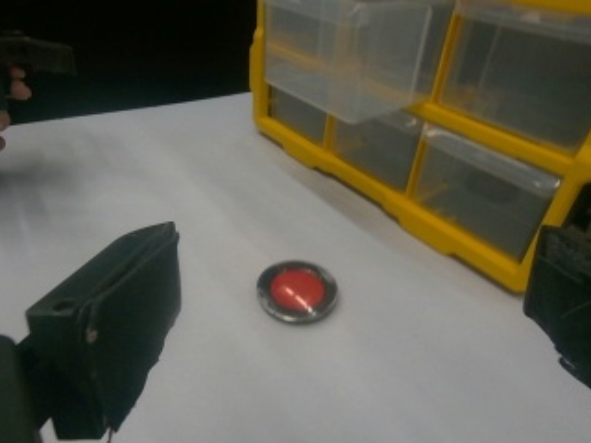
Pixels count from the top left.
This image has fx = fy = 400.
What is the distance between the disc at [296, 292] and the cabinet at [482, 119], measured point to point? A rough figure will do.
About 194 millimeters
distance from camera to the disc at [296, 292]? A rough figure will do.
About 300 millimeters
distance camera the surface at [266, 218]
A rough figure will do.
About 389 millimeters
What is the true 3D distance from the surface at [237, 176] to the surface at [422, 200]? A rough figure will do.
About 202 millimeters
